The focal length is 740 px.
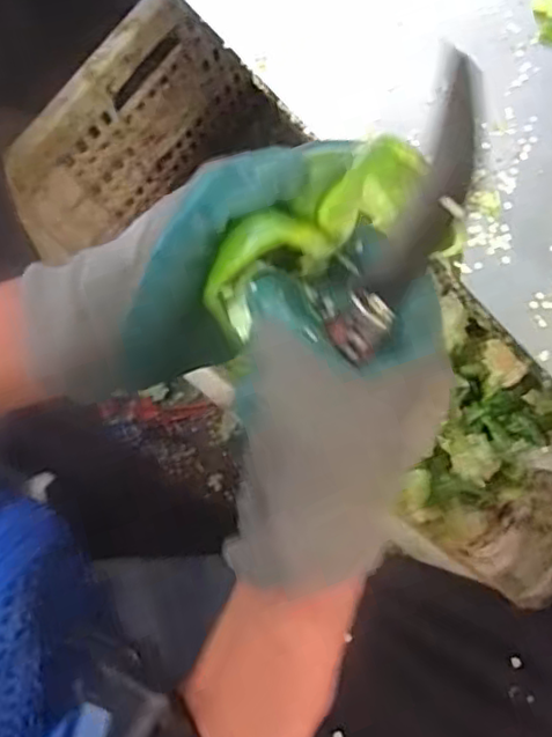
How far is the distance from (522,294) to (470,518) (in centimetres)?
30.1

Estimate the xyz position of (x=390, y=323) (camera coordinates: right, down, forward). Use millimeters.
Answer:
(50, -21, 313)

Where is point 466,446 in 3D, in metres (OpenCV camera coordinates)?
(0.170, 0.064, 0.647)

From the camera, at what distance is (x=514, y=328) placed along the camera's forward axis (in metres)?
0.440

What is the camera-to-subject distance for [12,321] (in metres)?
0.359

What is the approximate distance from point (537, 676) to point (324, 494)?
200 mm

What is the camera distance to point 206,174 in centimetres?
32.5

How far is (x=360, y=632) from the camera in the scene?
0.446 metres

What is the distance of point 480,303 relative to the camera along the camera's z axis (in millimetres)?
445

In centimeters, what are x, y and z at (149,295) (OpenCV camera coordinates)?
(-5.7, -3.7, 34.9)

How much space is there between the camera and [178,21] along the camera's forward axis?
59.2cm

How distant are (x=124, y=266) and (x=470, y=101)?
0.170 meters

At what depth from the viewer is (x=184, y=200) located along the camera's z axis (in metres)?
0.325

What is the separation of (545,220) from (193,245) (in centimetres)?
23.6

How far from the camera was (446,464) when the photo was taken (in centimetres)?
68.1

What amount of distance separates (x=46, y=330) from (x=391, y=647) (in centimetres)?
26.1

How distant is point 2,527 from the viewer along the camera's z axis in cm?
35.4
